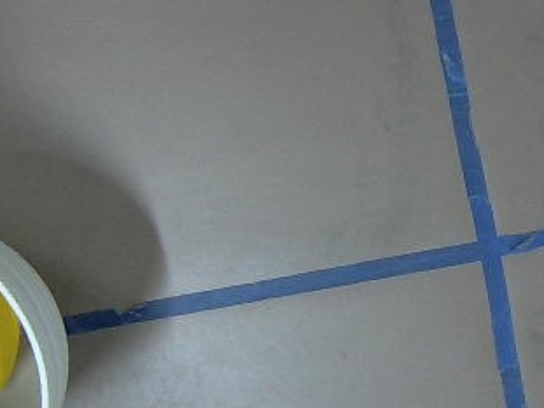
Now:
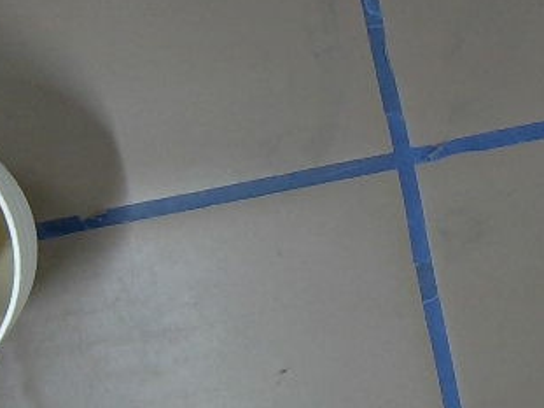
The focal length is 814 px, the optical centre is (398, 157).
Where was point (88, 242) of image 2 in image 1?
[126, 338]
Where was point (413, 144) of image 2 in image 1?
[501, 232]
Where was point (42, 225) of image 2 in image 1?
[73, 319]
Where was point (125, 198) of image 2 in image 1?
[166, 290]
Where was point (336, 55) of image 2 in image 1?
[412, 128]
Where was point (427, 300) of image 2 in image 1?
out of view
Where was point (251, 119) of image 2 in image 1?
[311, 202]
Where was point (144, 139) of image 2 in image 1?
[188, 223]
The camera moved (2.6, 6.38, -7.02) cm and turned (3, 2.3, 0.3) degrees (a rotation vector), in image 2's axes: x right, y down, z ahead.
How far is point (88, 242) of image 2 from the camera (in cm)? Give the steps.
In image 1: (126, 338)
Lens distortion: small
With the camera's turn undone = (126, 338) rotated by (-3, -2.3, -0.3) degrees = (86, 388)
Disparity in y = 388 − 242 = 146 px
Pixels from centre = 388 − 157 = 231 px
Depth = (focal length × move down − pixels from centre × move ahead) ÷ disparity = (814 × 6.38 − 231 × (-7.02)) ÷ 146 = (5193.32 − (-1621.62)) ÷ 146 = 6814.94 ÷ 146 = 46.7 cm
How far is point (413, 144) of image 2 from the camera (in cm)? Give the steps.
In image 1: (501, 232)
Lens distortion: small
With the camera's turn undone = (501, 232) rotated by (-3, -2.3, -0.3) degrees = (469, 274)
Disparity in y = 274 − 144 = 130 px
Pixels from centre = 274 − 157 = 117 px
Depth = (focal length × move down − pixels from centre × move ahead) ÷ disparity = (814 × 6.38 − 117 × (-7.02)) ÷ 130 = (5193.32 − (-821.34)) ÷ 130 = 6014.66 ÷ 130 = 46.3 cm
